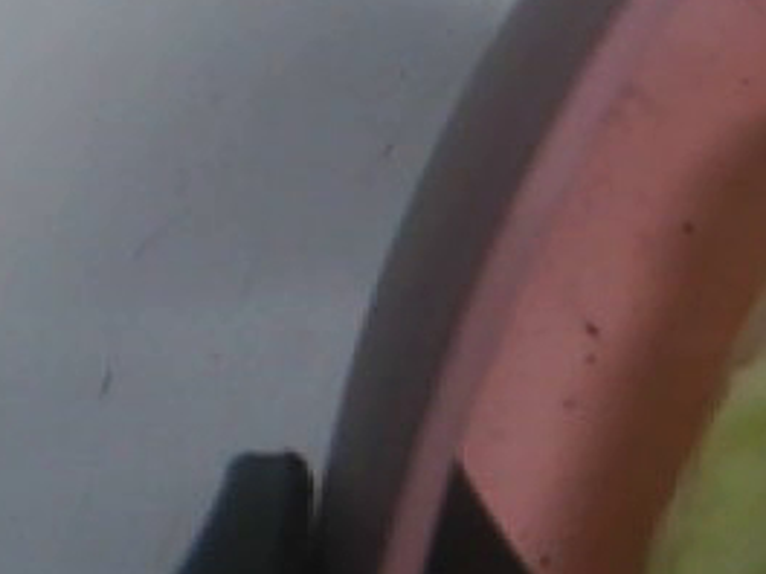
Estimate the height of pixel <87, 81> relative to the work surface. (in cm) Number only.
0.0

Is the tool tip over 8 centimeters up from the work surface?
yep

